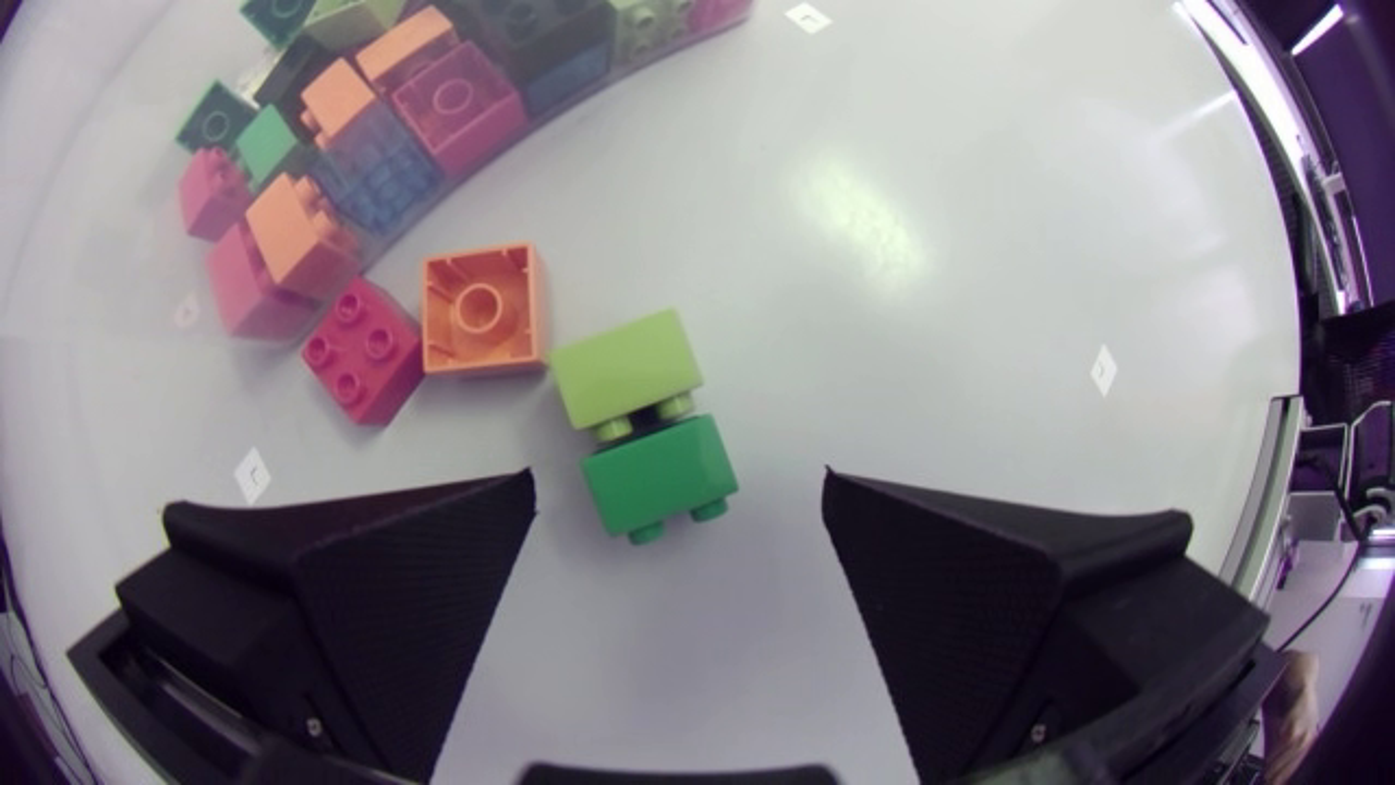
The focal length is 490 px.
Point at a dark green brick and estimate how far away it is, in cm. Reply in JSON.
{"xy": [661, 474], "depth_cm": 10.8}
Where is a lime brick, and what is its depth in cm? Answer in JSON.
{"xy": [628, 365], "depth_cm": 11.1}
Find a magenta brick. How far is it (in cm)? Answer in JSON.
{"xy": [362, 347], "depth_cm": 11.9}
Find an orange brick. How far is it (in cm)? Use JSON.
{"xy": [482, 310], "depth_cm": 12.6}
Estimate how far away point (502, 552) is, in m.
0.089
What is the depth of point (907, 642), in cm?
6.6
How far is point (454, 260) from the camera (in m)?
0.120
